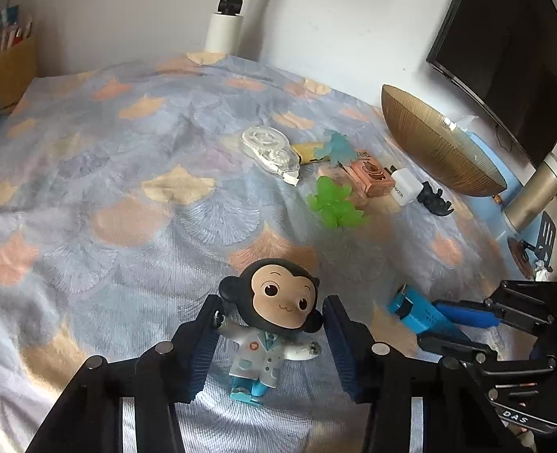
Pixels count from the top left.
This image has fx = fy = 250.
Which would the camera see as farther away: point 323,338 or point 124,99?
point 124,99
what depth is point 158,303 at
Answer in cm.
approx. 11.5 cm
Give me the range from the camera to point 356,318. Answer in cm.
approx. 14.1 cm
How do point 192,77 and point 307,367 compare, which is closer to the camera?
point 307,367
